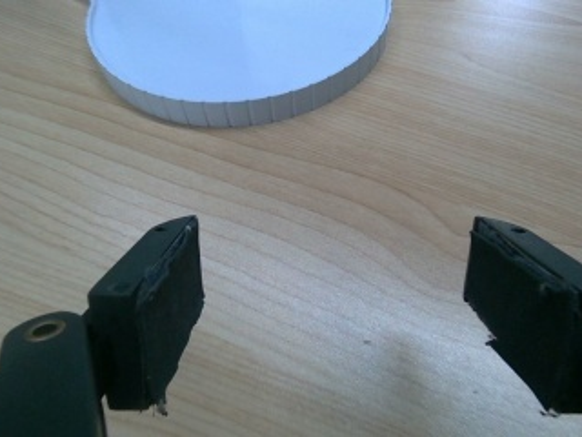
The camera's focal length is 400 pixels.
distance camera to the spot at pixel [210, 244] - 15.9 centimeters
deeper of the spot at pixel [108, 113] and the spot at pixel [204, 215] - the spot at pixel [108, 113]
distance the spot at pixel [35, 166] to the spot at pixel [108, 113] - 4.2 centimeters
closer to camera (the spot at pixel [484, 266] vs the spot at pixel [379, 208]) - the spot at pixel [484, 266]
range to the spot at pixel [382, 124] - 18.6 centimeters
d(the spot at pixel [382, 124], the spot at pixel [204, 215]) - 9.3 centimeters
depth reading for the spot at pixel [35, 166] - 18.4 centimeters
